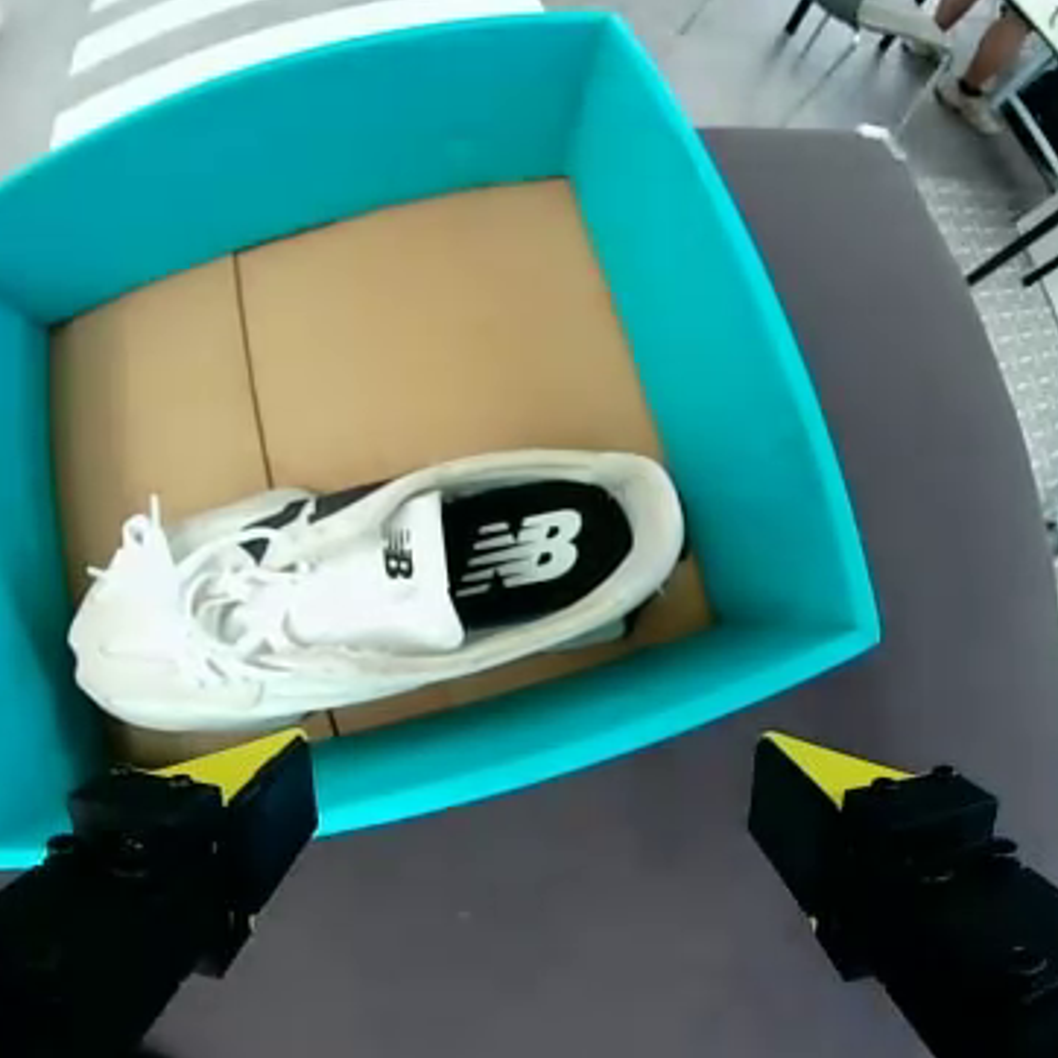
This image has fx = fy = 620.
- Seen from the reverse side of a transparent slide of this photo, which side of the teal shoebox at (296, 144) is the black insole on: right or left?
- left
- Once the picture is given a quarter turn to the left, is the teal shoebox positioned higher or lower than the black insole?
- lower
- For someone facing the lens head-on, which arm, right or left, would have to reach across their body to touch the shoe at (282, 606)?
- left
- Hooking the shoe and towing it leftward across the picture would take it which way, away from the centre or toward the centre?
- away from the centre
